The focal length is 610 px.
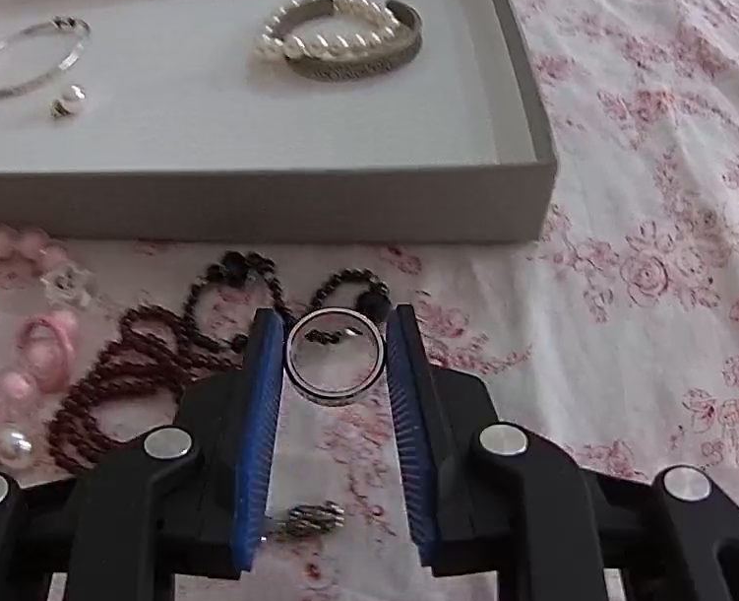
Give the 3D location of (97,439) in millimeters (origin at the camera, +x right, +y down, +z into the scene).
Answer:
(-74, 42, 155)

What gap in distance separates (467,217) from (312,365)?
6.4 cm

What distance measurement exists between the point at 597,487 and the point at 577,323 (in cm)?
10.3

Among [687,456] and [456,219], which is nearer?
[687,456]

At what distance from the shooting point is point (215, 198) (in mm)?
177

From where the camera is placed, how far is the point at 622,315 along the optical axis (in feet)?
0.580

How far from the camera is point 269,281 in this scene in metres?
0.178

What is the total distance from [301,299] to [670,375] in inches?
4.48

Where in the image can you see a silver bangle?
[32,55]

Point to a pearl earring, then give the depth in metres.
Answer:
(69,100), 0.239 metres

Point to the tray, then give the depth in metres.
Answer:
(180, 188), 0.173 metres

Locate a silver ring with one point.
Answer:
(333, 358)

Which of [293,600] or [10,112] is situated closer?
[293,600]

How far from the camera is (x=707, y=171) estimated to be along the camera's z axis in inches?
8.16

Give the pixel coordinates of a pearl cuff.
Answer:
(338, 35)

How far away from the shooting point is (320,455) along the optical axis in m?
0.157

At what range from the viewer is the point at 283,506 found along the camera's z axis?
14.9 cm

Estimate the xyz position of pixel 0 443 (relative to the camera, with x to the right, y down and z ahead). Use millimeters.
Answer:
(-102, 46, 147)

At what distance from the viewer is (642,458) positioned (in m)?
0.150

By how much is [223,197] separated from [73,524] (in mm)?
122

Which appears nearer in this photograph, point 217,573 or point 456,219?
point 217,573

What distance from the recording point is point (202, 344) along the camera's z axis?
6.81 inches
